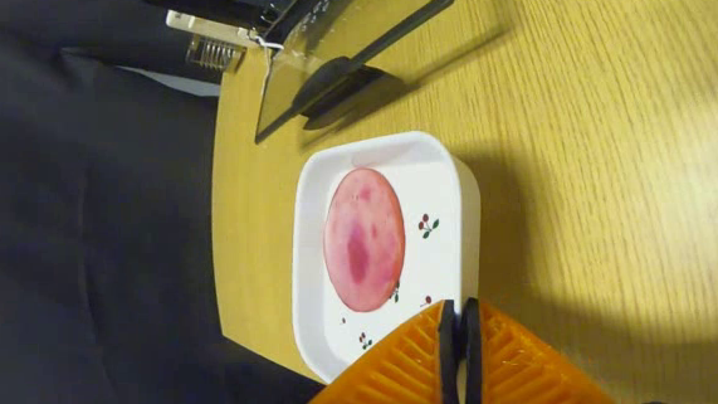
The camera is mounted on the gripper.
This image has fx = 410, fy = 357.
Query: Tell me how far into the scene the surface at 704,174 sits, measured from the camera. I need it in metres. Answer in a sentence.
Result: Looking through the camera, the surface at 704,174 is about 0.099 metres away.
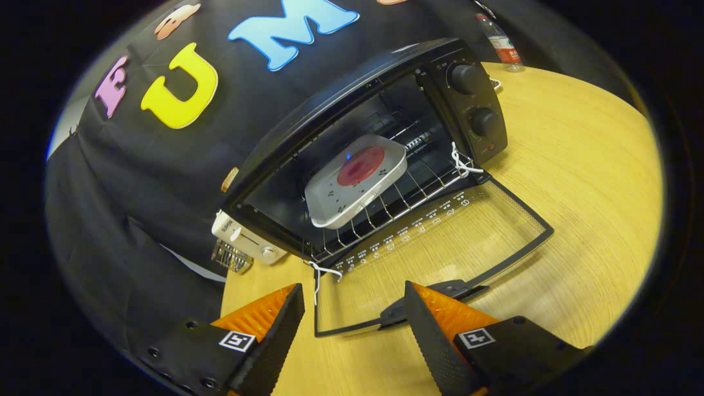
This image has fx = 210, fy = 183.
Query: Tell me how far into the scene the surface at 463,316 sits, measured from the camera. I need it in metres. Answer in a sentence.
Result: Looking through the camera, the surface at 463,316 is about 0.081 metres away.
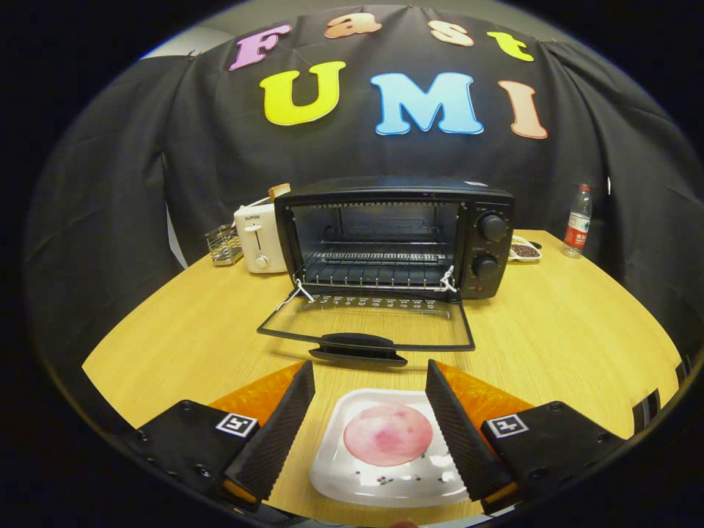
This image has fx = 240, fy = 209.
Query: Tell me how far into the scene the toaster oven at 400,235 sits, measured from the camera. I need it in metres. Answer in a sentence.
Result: Looking through the camera, the toaster oven at 400,235 is about 0.508 metres away.
